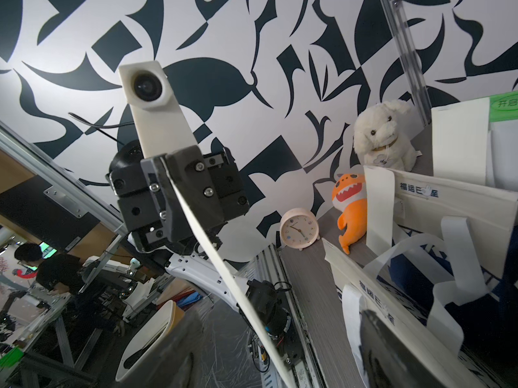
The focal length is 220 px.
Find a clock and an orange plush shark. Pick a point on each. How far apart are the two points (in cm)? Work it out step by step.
Clock: pixel (298, 222), depth ≈ 68.1 cm
Orange plush shark: pixel (350, 188), depth ≈ 63.2 cm
Difference across the image ≈ 17.9 cm
Depth difference = 68.1 - 63.2 = 4.9 cm
Total distance = √(difference across the image² + depth difference²) = √(17.9² + 4.9²) = 18.6 cm
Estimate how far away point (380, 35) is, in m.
0.68
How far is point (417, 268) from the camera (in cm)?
31.0
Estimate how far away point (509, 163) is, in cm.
29.4
